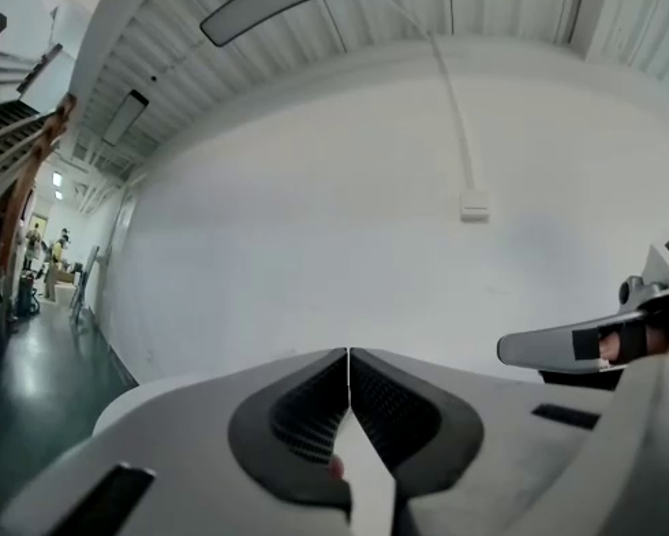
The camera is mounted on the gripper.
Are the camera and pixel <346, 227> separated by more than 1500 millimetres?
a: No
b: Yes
a: No
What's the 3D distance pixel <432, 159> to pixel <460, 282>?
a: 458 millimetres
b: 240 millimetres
a: 458 millimetres
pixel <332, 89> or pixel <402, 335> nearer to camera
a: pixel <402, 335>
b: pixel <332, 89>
a: pixel <402, 335>
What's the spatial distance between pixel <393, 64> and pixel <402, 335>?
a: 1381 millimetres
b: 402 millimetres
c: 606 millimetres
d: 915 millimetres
a: 1381 millimetres
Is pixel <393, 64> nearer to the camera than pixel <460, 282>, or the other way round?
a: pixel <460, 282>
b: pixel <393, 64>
a: pixel <460, 282>
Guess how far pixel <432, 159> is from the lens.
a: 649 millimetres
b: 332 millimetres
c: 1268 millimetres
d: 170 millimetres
a: 649 millimetres
